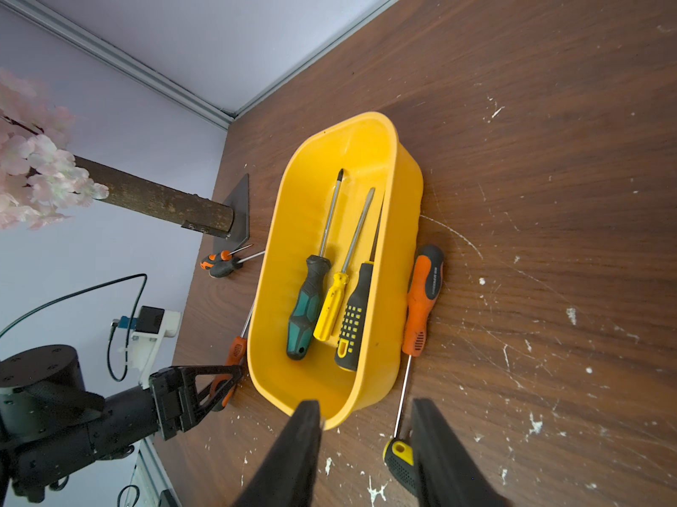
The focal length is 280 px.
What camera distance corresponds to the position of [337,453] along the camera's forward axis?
27.5 cm

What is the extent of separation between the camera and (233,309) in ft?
1.664

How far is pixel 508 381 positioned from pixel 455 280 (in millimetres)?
76

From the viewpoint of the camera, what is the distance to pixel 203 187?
2.465 ft

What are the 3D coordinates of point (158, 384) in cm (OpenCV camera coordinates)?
(-20.9, 14.3, 34.2)

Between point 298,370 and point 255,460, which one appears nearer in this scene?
point 298,370

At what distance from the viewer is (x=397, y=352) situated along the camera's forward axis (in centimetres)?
23.1

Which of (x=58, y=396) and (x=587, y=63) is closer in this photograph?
(x=587, y=63)

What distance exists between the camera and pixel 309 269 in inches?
12.90

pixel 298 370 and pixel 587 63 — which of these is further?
pixel 298 370

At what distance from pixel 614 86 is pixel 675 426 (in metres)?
0.194

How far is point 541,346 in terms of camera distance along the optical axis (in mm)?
179

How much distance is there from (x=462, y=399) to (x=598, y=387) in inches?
3.21

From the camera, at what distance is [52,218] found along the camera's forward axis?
420 mm

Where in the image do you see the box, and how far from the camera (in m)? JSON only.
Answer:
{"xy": [411, 189], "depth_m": 0.243}

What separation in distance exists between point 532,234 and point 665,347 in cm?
8.8

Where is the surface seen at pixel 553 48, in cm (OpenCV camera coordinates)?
(17.0, -15.1, 21.7)

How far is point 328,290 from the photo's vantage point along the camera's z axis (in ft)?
1.001
